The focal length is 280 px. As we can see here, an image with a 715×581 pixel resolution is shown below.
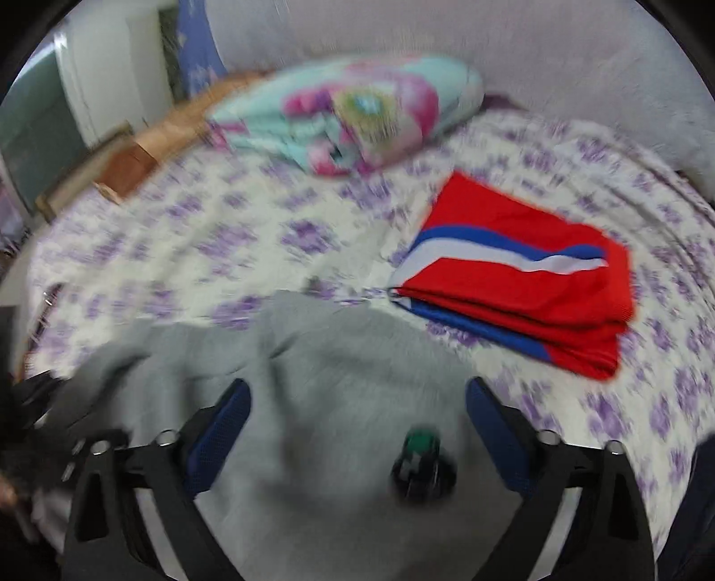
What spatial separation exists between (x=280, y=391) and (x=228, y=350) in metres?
0.058

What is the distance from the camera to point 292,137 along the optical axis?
1.095ft

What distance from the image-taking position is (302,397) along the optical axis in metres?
0.161

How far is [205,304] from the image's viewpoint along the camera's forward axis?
22.6 cm

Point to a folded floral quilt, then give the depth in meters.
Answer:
(349, 120), 0.267 meters

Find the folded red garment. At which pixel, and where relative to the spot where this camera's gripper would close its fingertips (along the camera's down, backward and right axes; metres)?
(527, 277), offset (-0.058, -0.062, 0.135)

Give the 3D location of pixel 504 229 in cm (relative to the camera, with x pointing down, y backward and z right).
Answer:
(-6.9, -22.2, 13.4)

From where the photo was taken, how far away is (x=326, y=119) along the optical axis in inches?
11.06

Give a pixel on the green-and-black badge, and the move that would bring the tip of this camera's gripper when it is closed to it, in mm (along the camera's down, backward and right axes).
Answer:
(422, 465), offset (60, -12, 37)

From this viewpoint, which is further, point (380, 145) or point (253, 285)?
point (380, 145)

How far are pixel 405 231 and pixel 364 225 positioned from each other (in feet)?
0.136

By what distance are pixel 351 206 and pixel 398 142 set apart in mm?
122

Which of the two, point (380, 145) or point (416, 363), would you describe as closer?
point (416, 363)

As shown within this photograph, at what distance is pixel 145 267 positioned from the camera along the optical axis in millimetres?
270

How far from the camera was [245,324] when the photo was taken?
0.213m

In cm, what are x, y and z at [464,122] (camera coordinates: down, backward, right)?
(-35.4, -42.3, 20.5)

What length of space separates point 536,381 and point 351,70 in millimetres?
521

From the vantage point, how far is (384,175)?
0.314m

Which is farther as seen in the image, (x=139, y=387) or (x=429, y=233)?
(x=429, y=233)

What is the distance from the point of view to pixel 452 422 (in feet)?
0.500
